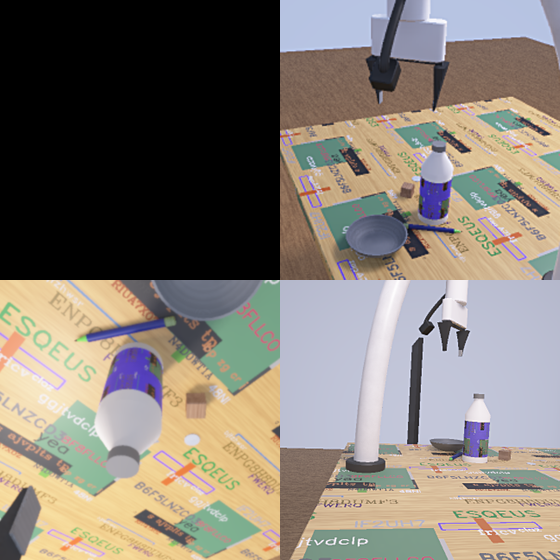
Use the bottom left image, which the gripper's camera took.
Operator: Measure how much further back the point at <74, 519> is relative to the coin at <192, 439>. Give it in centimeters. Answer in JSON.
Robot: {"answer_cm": 16.0}
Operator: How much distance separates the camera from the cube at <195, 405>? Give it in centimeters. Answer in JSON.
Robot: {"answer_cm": 42.9}
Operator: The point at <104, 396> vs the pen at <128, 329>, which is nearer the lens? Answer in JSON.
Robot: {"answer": "point at <104, 396>"}
